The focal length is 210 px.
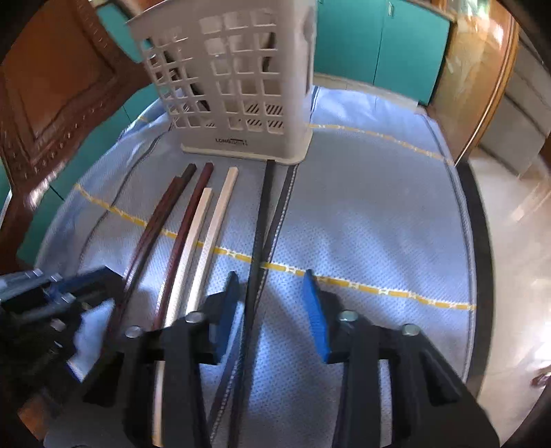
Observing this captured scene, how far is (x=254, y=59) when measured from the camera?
107 millimetres

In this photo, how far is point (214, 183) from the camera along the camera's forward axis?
17.9 centimetres

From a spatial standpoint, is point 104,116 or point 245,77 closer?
point 245,77

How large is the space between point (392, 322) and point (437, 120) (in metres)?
1.439

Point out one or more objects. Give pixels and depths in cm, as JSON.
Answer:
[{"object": "black chopstick", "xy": [258, 224], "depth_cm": 15.3}]

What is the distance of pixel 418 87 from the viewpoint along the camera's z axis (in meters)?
0.958

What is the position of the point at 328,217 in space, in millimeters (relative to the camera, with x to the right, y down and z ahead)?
(41, -5, 152)

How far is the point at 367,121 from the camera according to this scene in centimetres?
21.2

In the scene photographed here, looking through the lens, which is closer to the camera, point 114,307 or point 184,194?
point 114,307

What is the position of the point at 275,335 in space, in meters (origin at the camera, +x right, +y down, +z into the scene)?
(0.002, 0.066, 0.113)

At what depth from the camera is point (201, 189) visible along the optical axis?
0.174m

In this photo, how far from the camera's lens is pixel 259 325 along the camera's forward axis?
11.7 centimetres

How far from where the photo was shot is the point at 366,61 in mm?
992

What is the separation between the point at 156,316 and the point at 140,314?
1.6cm

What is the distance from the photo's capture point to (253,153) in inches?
7.39

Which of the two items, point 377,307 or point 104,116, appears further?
point 104,116

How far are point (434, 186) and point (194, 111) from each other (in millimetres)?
233

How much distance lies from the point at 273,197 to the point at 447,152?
0.741 feet
